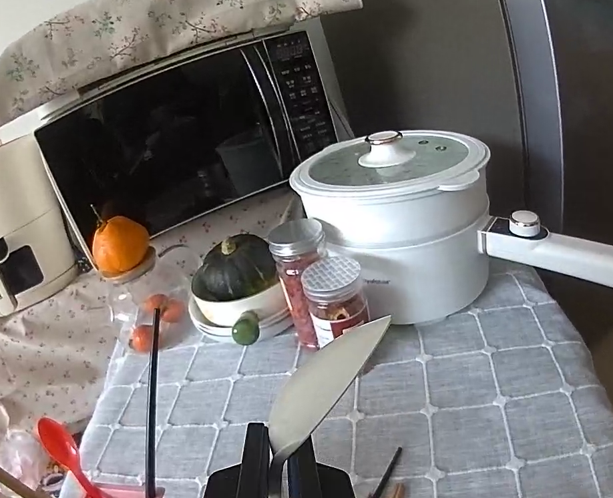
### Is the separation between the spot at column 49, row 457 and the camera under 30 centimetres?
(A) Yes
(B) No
B

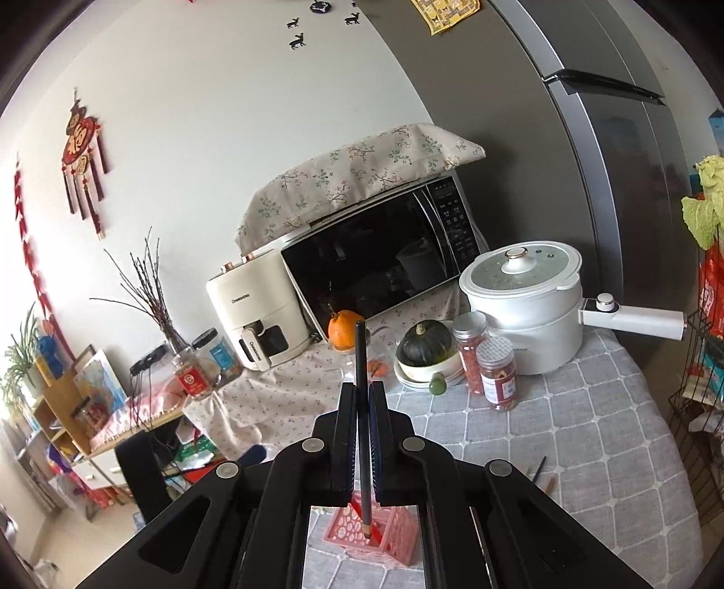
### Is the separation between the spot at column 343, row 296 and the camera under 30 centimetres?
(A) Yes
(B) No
B

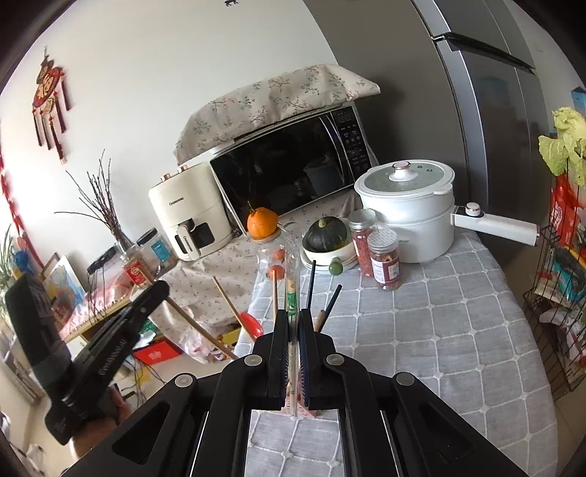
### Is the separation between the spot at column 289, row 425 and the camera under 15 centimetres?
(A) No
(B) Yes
A

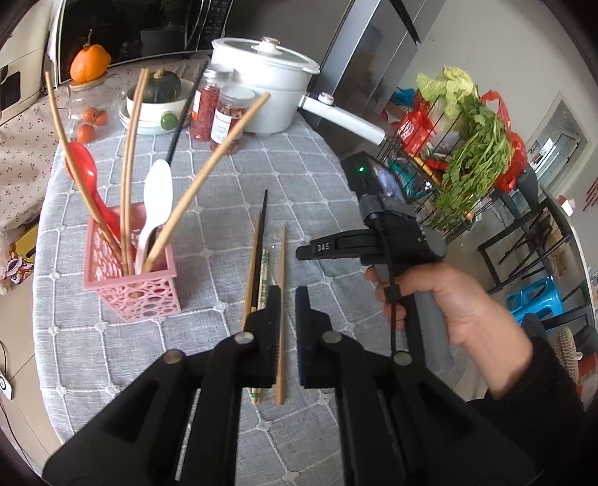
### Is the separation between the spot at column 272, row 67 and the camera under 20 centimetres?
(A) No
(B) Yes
A

